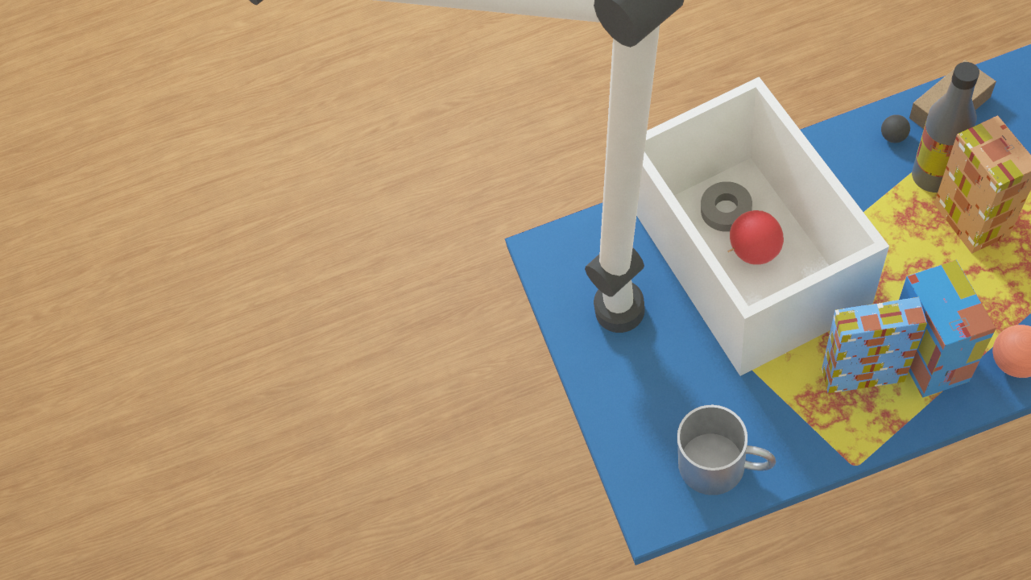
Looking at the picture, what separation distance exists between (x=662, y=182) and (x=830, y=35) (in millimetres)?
1514

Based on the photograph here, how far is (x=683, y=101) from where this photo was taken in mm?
2811

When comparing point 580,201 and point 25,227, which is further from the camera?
point 25,227

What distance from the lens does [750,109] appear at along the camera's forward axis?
5.280 ft

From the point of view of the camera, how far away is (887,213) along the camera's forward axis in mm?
1649

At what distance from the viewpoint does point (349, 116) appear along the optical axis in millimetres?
2925

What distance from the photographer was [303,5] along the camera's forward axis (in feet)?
10.230

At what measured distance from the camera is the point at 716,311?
5.007 ft

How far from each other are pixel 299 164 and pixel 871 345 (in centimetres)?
177.9

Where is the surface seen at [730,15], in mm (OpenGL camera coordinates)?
(529, 674, -2912)

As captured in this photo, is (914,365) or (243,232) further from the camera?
(243,232)

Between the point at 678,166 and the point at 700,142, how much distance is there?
0.046m

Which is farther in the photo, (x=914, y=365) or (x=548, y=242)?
(x=548, y=242)

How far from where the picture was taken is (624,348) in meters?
1.607

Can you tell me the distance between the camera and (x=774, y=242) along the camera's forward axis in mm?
1582

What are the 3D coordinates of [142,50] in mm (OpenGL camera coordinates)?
(-981, 631, -3120)

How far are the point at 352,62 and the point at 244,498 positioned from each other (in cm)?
114.8
